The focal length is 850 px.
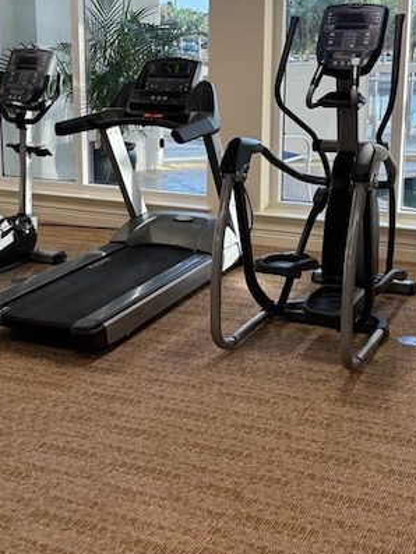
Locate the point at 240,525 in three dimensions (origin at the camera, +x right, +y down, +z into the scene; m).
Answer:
(0.11, 0.84, 2.98)

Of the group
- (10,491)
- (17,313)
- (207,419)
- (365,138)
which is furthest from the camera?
(365,138)

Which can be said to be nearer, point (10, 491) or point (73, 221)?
point (10, 491)

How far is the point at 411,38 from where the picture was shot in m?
5.97

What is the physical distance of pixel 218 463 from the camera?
3.36m

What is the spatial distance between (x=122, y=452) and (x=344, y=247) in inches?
76.1

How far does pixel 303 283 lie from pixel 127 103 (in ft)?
5.31

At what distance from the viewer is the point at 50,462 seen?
11.0 ft

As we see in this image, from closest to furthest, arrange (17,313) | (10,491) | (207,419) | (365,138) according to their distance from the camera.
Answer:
(10,491) → (207,419) → (17,313) → (365,138)

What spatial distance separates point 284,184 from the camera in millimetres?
6577

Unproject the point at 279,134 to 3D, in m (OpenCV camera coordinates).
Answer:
(0.55, -1.09, 6.44)

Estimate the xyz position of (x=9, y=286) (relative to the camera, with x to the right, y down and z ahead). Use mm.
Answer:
(-1260, 59, 5366)

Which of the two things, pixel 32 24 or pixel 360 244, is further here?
pixel 32 24

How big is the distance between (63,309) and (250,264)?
1.03 m

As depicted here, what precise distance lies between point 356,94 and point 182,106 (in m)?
1.07

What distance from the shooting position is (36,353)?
4.40m

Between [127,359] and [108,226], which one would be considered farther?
[108,226]

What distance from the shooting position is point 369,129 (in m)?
6.30

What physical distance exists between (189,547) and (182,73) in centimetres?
311

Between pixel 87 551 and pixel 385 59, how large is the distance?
4.33 metres

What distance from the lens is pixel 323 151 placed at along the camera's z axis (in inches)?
188

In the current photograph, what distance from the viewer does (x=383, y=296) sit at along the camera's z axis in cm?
534

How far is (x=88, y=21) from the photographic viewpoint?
6.89 m
